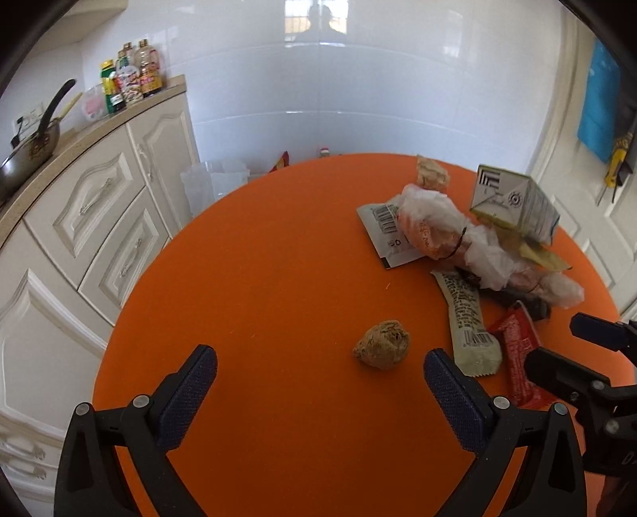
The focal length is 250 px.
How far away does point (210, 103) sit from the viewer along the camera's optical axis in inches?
32.54

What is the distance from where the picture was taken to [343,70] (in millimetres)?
715

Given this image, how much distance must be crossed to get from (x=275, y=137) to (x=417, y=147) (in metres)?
0.631

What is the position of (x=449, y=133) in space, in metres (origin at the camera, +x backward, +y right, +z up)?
(-0.864, 0.593, 0.593)

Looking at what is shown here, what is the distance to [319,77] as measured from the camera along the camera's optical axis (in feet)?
2.445

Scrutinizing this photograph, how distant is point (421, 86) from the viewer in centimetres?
72.0

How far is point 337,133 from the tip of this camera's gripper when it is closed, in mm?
1019

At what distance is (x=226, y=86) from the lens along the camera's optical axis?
2.521 feet

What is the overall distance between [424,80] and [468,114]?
25.5cm

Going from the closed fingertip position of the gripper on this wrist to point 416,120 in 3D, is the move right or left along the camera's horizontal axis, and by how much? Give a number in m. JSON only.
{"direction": "right", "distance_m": 0.426}

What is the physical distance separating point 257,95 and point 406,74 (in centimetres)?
60.2

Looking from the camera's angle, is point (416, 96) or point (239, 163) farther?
point (239, 163)

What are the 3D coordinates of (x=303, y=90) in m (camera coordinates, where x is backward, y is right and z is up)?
(-0.796, -0.049, 0.698)

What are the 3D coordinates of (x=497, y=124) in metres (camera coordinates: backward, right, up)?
(-0.760, 0.834, 0.655)

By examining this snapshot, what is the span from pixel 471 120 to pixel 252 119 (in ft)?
3.167

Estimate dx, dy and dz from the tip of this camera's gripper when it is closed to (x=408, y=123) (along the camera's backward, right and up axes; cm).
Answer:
(-73.4, 39.3, 64.3)

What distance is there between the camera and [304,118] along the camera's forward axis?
89.6 centimetres

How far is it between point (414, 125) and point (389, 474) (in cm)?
111.9

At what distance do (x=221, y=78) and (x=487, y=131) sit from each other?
46.60 inches

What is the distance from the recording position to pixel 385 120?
872 millimetres

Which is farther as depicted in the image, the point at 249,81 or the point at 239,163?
the point at 239,163

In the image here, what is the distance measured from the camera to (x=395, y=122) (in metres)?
0.873

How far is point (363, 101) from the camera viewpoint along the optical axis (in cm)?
81.4
